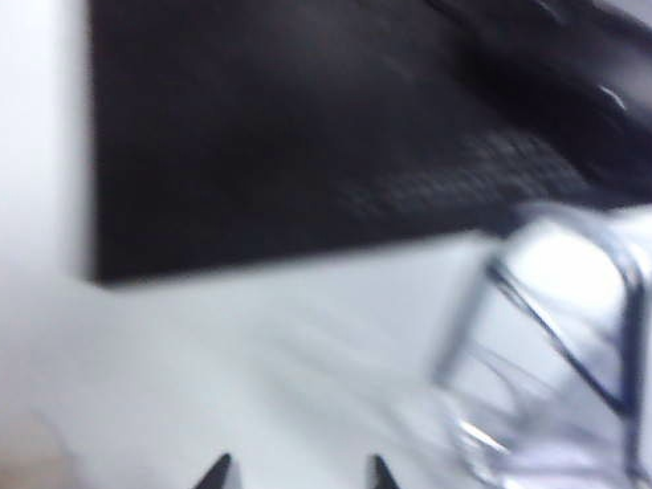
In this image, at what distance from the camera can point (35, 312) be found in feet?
0.661

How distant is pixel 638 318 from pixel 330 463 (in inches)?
4.88

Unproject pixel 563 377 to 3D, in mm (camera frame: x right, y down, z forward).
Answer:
(82, 45, 204)

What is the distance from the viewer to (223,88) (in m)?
0.252

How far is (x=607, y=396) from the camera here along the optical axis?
0.664 feet

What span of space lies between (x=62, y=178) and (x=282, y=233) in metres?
0.083

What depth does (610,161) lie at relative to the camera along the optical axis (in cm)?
24.1

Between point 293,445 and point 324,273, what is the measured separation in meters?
0.059

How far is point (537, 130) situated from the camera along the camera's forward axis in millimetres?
256

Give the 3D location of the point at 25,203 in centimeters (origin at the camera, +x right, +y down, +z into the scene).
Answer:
(-10.6, -1.5, 22.0)

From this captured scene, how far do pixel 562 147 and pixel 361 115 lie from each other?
87 mm

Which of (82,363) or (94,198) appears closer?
(82,363)

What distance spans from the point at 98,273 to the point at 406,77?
0.496 ft

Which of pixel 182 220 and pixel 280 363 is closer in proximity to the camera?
pixel 280 363

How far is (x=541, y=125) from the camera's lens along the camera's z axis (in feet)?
0.832

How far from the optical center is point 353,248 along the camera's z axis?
0.725ft

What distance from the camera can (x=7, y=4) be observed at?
26.5 cm

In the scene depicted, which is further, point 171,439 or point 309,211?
point 309,211

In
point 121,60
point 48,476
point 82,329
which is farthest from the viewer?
point 121,60

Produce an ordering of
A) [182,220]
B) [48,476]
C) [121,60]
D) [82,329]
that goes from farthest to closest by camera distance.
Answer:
1. [121,60]
2. [182,220]
3. [82,329]
4. [48,476]

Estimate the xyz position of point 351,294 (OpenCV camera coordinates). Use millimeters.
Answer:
(9, 18, 213)

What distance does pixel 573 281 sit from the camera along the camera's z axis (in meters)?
0.223

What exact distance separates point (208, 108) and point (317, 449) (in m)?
0.140
